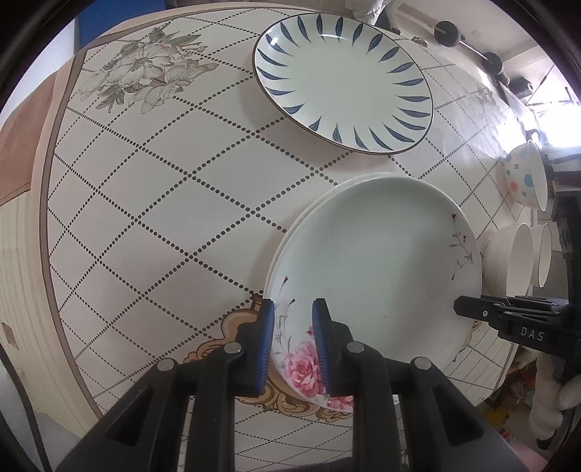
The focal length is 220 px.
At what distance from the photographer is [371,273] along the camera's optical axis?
165 mm

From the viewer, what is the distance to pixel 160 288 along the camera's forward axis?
0.165 m

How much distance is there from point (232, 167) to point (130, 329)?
0.179m

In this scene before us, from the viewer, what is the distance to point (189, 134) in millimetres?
158

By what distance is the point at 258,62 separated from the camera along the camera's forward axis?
0.446 feet

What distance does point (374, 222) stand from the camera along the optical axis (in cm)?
15.7

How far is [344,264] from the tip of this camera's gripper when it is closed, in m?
0.053

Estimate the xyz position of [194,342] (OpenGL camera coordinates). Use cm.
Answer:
(-8.8, -8.6, -17.3)

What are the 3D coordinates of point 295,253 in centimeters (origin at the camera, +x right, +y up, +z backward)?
(0.2, -0.5, -14.1)

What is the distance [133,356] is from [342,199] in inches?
9.58

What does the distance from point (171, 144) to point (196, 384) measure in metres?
0.179

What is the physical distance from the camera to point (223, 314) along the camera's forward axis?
0.175 metres

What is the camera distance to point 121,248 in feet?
0.513

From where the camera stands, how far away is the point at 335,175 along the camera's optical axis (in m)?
0.179

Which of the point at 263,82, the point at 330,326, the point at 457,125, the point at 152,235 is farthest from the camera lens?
the point at 457,125

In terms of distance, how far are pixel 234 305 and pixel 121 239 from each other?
119mm

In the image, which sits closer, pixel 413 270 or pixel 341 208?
pixel 341 208

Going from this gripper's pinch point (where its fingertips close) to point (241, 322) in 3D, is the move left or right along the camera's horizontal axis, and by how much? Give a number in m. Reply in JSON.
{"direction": "left", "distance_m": 0.043}

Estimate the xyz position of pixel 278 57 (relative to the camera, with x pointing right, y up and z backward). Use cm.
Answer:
(-1.3, 18.2, -15.6)

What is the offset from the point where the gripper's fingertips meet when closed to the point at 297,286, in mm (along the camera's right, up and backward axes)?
(4, 8, -19)

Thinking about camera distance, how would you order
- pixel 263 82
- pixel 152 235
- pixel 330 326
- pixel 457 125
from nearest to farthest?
pixel 330 326 → pixel 263 82 → pixel 152 235 → pixel 457 125

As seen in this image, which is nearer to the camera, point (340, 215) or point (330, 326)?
point (330, 326)

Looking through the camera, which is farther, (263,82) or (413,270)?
(413,270)

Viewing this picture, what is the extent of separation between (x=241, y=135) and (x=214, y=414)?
0.602 feet

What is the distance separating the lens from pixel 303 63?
0.539 ft

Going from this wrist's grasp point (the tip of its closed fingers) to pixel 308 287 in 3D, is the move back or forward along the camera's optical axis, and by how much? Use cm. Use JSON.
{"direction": "forward", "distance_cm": 2.3}

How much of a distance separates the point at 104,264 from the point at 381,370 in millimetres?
227
